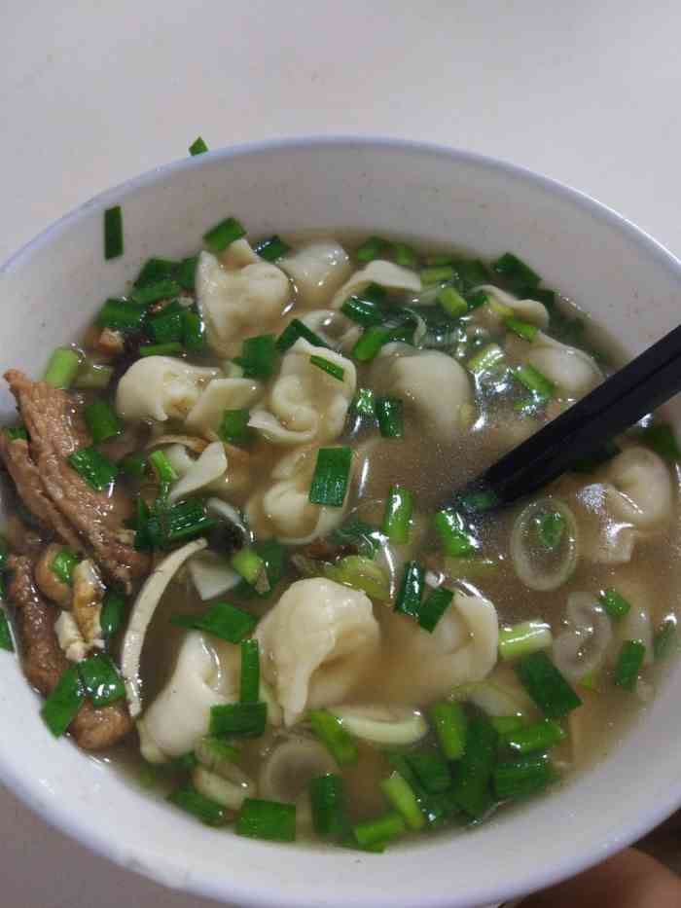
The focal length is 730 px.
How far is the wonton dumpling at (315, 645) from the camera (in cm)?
17.3
